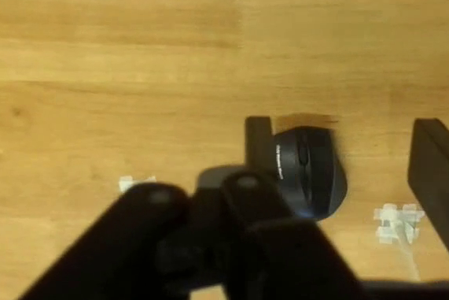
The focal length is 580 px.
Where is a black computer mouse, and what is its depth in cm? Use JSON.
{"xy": [310, 171], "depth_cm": 51.3}
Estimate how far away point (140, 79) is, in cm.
51.4
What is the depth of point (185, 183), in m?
0.559
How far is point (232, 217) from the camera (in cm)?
11.7
